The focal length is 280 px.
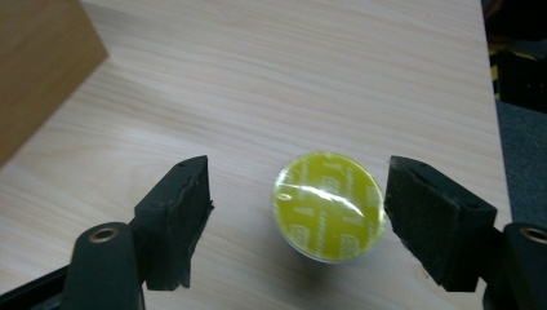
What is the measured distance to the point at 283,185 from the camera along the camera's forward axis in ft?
0.430

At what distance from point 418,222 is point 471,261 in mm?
16

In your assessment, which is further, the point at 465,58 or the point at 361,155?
the point at 465,58

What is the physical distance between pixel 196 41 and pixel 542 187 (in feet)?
3.923

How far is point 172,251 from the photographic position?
0.226ft

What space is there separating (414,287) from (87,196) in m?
0.185

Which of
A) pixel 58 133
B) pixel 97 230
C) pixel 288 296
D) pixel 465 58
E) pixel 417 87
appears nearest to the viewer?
pixel 97 230

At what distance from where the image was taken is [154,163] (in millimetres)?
174

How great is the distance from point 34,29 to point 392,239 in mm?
237

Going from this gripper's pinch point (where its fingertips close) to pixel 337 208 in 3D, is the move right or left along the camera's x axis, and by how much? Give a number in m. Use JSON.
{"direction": "right", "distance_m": 0.020}

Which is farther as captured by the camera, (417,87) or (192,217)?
(417,87)

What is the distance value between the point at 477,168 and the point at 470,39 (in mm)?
146

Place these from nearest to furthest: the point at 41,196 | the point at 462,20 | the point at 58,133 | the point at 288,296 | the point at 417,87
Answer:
the point at 288,296, the point at 41,196, the point at 58,133, the point at 417,87, the point at 462,20

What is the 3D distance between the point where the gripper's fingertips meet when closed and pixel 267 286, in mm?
65

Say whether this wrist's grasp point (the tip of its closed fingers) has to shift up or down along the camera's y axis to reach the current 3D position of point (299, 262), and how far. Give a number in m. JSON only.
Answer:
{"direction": "down", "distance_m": 0.050}

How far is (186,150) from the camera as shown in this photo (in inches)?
7.08

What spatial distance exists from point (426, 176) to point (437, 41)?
228 millimetres

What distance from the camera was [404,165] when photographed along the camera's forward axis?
9.1 centimetres

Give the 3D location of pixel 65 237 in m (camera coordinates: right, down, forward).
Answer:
(-0.111, 0.044, 0.148)

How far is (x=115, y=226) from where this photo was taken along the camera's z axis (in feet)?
0.214

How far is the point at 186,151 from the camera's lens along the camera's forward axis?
179 millimetres

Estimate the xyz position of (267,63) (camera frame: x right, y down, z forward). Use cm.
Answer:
(-0.4, -7.3, 22.6)

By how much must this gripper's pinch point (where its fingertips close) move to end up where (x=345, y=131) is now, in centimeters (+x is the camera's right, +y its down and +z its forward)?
(4.1, -2.3, 8.1)

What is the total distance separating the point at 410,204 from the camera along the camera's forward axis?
8.6 centimetres

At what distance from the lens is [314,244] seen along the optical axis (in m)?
0.118

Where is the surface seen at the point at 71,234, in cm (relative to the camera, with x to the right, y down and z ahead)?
(-10.8, 4.3, 14.9)

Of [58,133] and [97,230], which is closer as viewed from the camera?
[97,230]
